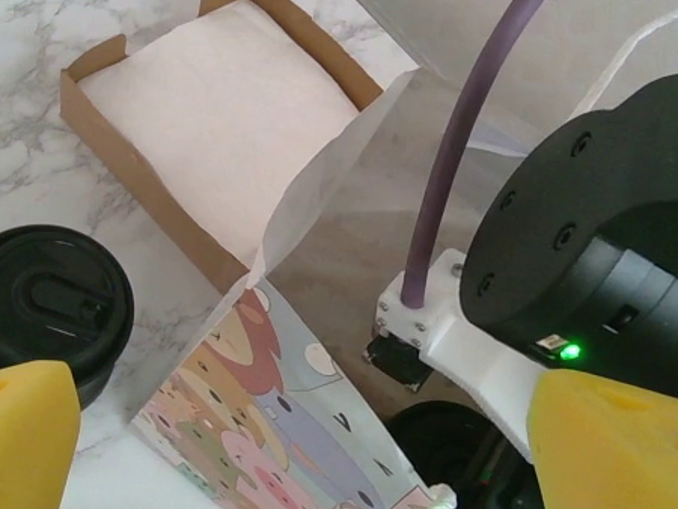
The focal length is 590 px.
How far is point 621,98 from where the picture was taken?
1.886 feet

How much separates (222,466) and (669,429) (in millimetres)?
252

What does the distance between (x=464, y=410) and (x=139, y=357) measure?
215 mm

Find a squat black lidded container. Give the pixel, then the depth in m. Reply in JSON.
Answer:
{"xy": [38, 306], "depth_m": 0.276}

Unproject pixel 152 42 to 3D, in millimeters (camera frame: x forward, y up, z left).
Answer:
(453, 170, 149)

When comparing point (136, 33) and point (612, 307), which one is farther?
point (136, 33)

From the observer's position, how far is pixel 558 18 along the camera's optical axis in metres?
0.571

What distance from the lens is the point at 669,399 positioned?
0.083 meters

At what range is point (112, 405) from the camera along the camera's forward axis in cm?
37.6

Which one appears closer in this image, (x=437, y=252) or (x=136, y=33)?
(x=437, y=252)

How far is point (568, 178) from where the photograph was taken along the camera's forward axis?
0.129 meters

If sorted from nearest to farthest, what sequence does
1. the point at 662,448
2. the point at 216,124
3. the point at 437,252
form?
1. the point at 662,448
2. the point at 437,252
3. the point at 216,124

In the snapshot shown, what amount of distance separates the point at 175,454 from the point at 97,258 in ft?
0.406

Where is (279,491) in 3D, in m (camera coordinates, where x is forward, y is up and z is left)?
(0.263, -0.103, 0.026)

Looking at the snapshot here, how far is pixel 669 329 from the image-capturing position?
0.391 ft

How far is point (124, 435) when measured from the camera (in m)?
0.372

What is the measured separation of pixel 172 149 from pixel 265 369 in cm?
27.9

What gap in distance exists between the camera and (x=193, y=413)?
26.5cm
